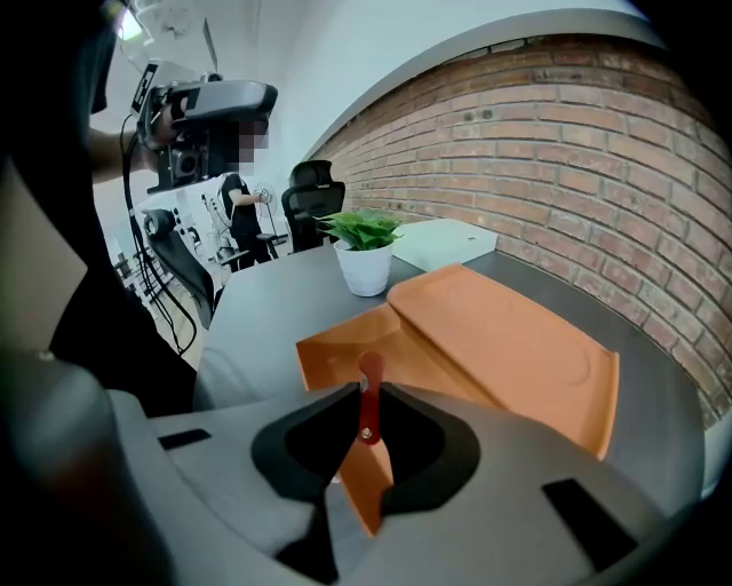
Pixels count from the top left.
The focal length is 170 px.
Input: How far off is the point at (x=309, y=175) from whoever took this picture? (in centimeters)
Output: 94.0 cm
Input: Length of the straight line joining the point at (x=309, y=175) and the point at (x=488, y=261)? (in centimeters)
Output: 109.7 cm
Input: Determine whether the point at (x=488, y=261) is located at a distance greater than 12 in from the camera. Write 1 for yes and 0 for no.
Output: 1
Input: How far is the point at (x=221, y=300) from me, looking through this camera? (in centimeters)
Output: 38.6 cm
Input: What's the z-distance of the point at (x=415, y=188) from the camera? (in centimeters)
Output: 72.7 cm
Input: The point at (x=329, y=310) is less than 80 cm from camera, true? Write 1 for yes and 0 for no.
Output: 1
